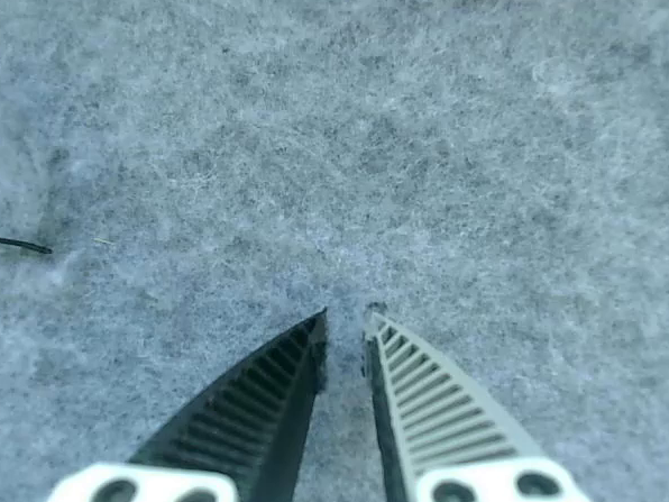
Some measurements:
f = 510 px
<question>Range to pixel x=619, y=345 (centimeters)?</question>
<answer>12.5 cm</answer>
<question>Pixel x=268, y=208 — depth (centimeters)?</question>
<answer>13.8 cm</answer>
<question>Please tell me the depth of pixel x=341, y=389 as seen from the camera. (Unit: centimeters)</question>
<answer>13.3 cm</answer>
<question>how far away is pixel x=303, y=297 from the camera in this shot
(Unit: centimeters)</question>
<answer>13.6 cm</answer>
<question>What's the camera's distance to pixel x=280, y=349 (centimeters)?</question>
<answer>11.4 cm</answer>
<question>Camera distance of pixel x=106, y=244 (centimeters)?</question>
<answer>14.4 cm</answer>
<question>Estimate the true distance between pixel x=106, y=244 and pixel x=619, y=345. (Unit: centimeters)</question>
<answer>13.8 cm</answer>
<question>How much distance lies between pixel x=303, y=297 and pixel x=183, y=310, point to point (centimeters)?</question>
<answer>3.4 cm</answer>
